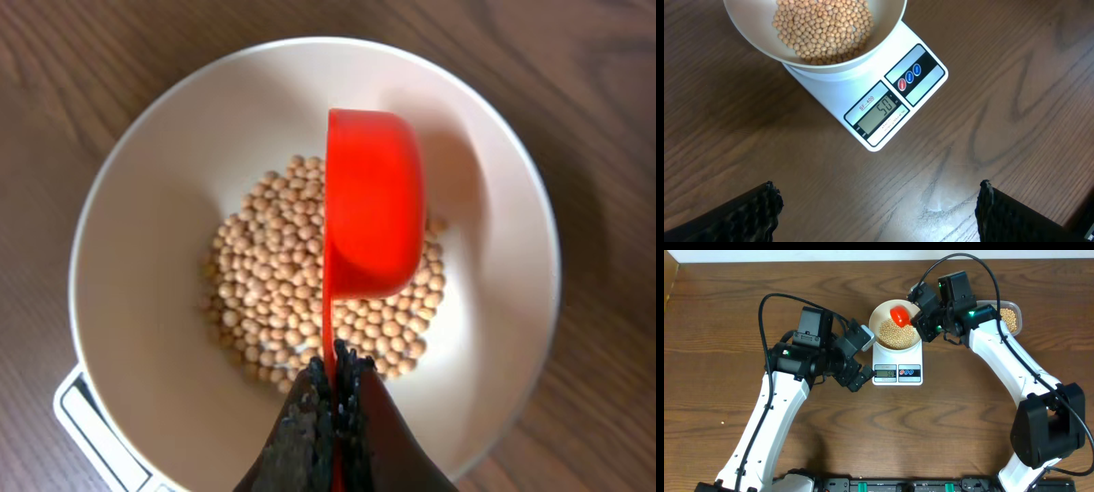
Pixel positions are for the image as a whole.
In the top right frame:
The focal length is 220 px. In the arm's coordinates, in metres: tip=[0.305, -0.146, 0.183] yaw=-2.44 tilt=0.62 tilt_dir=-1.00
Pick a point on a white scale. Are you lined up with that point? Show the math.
White scale: at (895, 94)
Spot straight below the gripper: (865, 170)
Gap right in the picture ≈ 0.036 m
Gap up in the picture ≈ 0.097 m
Picture right, in the arm's axes = (cos(yaw), sin(yaw)) = (cos(-2.44), sin(-2.44)) = (-0.764, -0.645)
Picture up, in the arm's axes = (-sin(yaw), cos(yaw)) = (0.645, -0.764)
Move = gap right * picture right + gap up * picture up = 0.036 * (-0.764, -0.645) + 0.097 * (0.645, -0.764) = (0.035, -0.097) m
Goal = tip + move = (0.305, -0.146) + (0.035, -0.097) = (0.340, -0.243) m
Length of the move = sqrt(0.035^2 + (-0.097)^2) = 0.103 m
Lined up (within 0.02 m)? 0.103 >= 0.02, so no
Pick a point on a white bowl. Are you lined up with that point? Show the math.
White bowl: at (752, 30)
Spot straight below the gripper: (865, 170)
Gap right in the picture ≈ -0.113 m
Gap up in the picture ≈ 0.134 m
Picture right, in the arm's axes = (cos(yaw), sin(yaw)) = (cos(-2.44), sin(-2.44)) = (-0.764, -0.645)
Picture up, in the arm's axes = (-sin(yaw), cos(yaw)) = (0.645, -0.764)
Move = gap right * picture right + gap up * picture up = -0.113 * (-0.764, -0.645) + 0.134 * (0.645, -0.764) = (0.173, -0.029) m
Goal = tip + move = (0.305, -0.146) + (0.173, -0.029) = (0.478, -0.175) m
Length of the move = sqrt(0.173^2 + (-0.029)^2) = 0.175 m
Lined up (within 0.02 m)? 0.175 >= 0.02, so no
